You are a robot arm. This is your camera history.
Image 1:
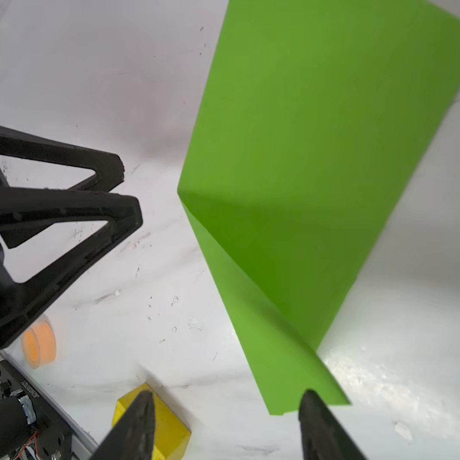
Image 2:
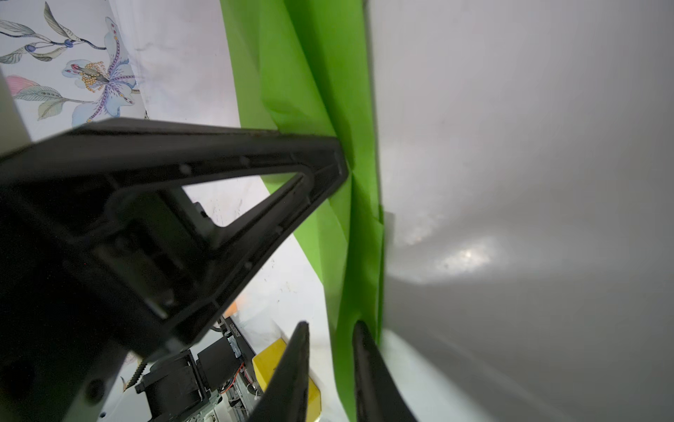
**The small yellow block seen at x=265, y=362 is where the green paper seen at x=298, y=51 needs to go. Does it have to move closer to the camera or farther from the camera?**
farther

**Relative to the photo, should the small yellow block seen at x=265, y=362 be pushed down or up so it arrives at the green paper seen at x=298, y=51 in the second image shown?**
up

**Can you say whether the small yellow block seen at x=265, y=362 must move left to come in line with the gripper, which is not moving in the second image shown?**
No

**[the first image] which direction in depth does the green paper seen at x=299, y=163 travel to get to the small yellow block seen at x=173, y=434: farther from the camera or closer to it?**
farther

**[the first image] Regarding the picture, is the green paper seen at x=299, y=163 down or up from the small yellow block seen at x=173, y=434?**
up

